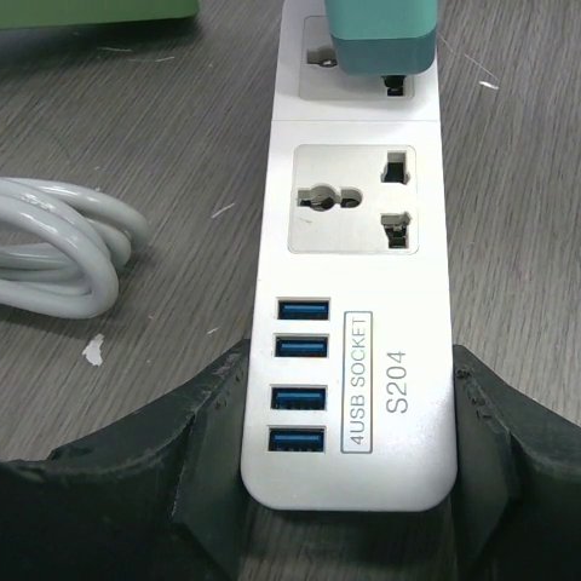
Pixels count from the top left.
Question: To get the white power strip onto the teal plug, is the required image direction down or up?
Answer: Up

Question: left or right: which way must the teal plug shift to be centred horizontally in the frame?
Answer: Left

